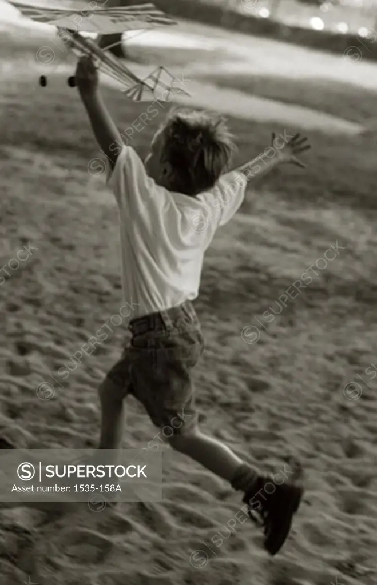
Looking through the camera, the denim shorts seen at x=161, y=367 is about 7.6 feet away.
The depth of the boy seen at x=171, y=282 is 7.6 feet.
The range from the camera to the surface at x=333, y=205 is 8.5 feet.
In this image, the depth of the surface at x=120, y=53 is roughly 7.8 feet.
